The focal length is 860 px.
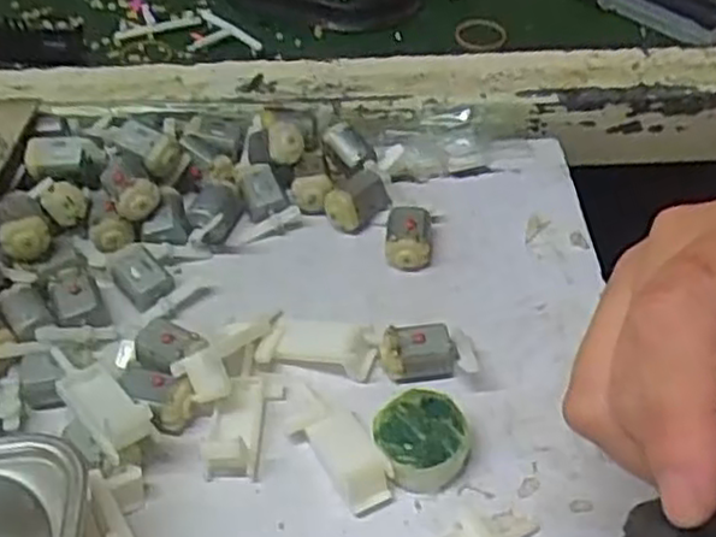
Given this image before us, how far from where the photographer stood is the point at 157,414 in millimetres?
310

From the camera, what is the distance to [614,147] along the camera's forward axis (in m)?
0.467

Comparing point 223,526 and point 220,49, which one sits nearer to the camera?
point 223,526

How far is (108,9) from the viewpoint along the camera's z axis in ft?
1.744

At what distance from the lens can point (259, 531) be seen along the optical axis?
29.3 cm

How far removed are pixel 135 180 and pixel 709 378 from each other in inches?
10.33

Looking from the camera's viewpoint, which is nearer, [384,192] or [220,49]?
[384,192]

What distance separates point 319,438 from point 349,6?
0.982 feet

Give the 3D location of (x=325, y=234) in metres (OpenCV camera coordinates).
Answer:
(-0.015, -0.016, 0.396)

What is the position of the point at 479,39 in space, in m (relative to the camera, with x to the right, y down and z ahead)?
(0.072, -0.135, 0.506)

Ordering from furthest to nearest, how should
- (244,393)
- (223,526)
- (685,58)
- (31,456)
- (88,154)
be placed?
1. (685,58)
2. (88,154)
3. (244,393)
4. (223,526)
5. (31,456)

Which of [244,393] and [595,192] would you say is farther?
[595,192]

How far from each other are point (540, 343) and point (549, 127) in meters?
0.152

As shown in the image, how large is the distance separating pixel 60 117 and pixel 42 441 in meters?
0.214

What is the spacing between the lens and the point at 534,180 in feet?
1.369

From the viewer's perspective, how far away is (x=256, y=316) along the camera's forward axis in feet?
1.161

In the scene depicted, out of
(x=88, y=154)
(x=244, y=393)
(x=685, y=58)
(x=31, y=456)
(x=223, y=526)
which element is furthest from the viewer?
(x=685, y=58)

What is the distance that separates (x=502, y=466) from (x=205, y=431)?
11.0 centimetres

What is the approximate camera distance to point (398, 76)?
45.6 cm

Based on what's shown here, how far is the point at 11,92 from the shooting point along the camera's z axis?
43.8cm

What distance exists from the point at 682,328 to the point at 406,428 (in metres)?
0.140

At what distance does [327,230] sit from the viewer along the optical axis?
396 mm

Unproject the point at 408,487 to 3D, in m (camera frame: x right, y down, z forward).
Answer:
(0.018, 0.076, 0.300)
